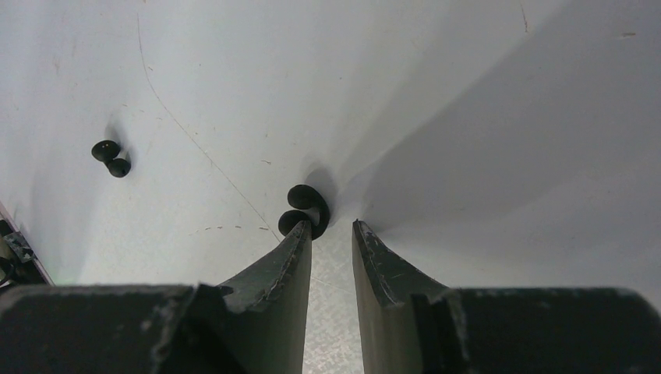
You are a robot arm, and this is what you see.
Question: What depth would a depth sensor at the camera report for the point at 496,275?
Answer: 13 centimeters

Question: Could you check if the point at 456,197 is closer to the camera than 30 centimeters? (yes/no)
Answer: yes

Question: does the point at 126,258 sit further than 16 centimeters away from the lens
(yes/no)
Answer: yes

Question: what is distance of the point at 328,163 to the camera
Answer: 15 centimeters

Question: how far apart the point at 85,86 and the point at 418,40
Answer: 23 centimeters

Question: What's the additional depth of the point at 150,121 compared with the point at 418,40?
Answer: 9 centimeters

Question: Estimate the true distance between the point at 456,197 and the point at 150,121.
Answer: 18 centimeters

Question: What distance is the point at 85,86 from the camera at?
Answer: 23 centimeters

